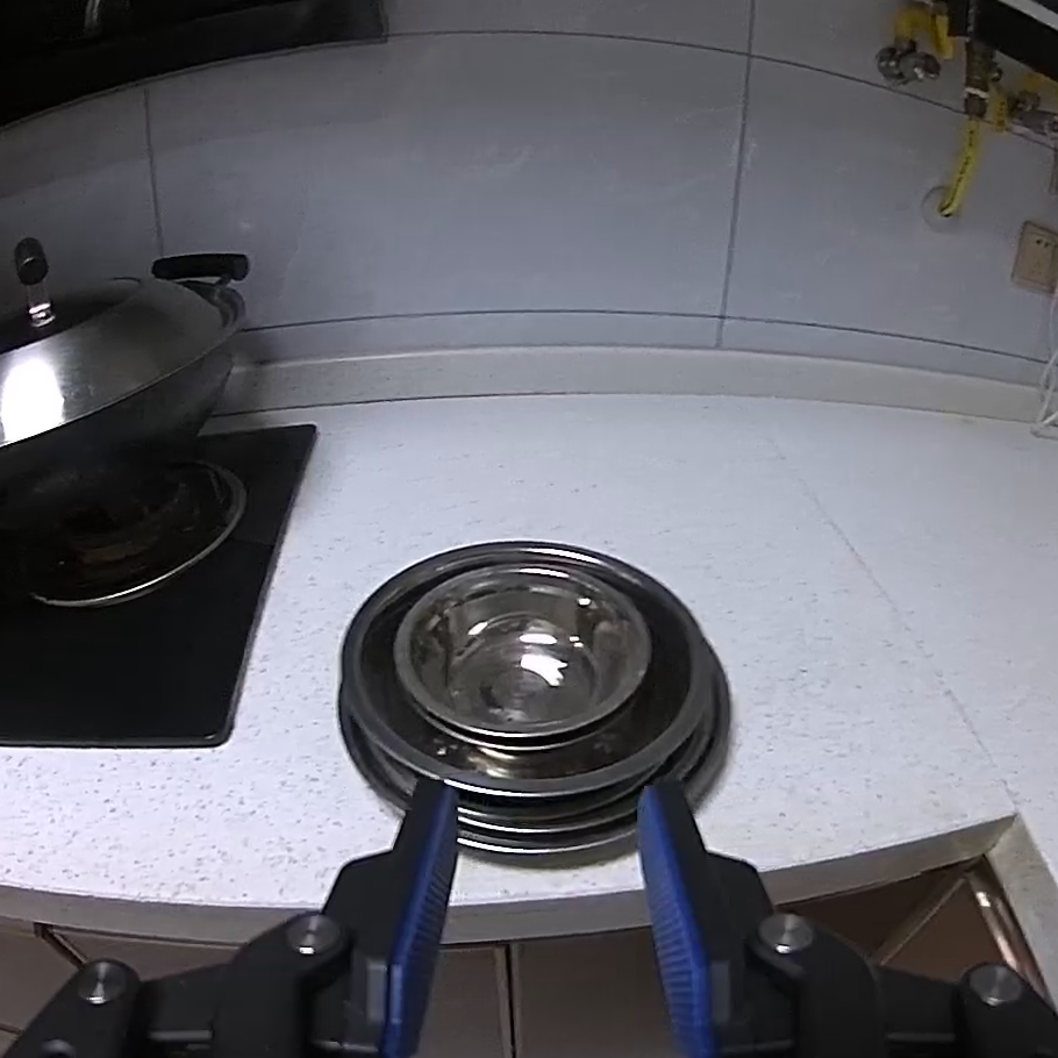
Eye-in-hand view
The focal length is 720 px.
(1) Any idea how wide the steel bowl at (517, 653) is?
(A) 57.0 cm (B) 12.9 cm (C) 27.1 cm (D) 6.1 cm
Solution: (B)
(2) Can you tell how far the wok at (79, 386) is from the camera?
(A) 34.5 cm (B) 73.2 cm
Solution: (A)
